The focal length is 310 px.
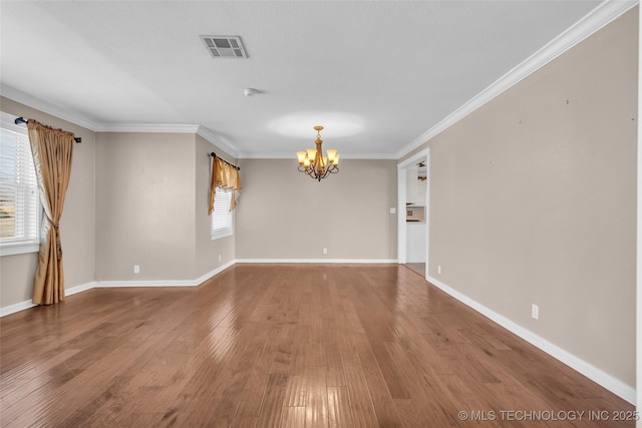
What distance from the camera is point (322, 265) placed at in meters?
7.00

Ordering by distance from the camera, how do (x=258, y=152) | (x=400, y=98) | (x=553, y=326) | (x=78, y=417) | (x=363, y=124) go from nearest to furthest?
(x=78, y=417)
(x=553, y=326)
(x=400, y=98)
(x=363, y=124)
(x=258, y=152)

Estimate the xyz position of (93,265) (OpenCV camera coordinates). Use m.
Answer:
(-3.52, 0.79, 4.84)

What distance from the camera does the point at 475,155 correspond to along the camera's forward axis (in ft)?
12.4

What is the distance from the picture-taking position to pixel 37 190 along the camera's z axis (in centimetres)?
387

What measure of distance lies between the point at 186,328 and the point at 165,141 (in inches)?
122

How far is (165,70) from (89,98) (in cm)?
148

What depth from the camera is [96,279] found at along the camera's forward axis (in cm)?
487

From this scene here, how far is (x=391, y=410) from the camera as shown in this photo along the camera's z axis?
1.81 m

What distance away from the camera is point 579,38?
229cm

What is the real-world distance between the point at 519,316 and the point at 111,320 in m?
4.13

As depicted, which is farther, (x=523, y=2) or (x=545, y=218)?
(x=545, y=218)

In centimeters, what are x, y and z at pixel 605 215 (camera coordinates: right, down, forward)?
(189, 1, 207)

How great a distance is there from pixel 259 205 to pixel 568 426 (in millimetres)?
6392

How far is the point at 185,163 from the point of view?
4902mm

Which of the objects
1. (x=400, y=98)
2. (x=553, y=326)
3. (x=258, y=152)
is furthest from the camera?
(x=258, y=152)

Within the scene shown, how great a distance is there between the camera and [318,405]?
6.09 feet

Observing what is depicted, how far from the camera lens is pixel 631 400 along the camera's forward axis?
6.17 feet

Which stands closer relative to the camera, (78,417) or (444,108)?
(78,417)

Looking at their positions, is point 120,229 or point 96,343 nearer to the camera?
point 96,343

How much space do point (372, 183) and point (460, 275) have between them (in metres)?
3.57

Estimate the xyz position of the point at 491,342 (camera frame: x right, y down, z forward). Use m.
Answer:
(1.51, 1.14, 2.78)

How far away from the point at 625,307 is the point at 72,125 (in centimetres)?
618
